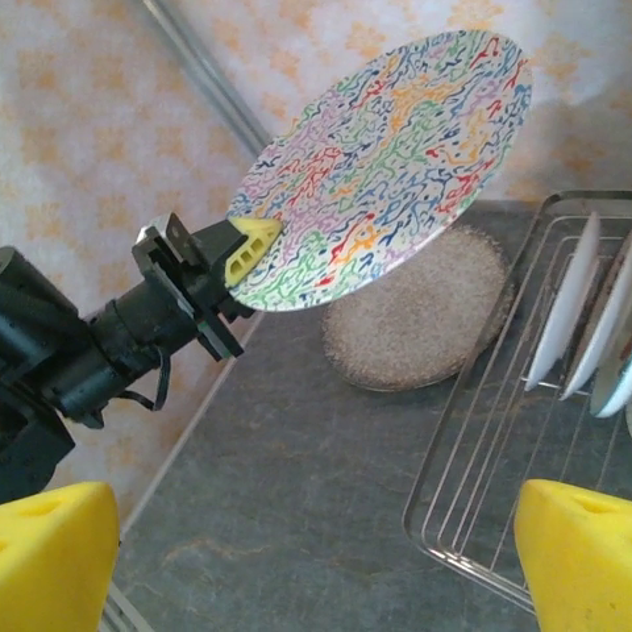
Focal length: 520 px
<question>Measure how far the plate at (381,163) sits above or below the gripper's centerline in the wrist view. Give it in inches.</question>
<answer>0.4 up</answer>
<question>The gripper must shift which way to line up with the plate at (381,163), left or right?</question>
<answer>right</answer>
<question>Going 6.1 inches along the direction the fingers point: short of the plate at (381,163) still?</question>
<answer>Yes</answer>
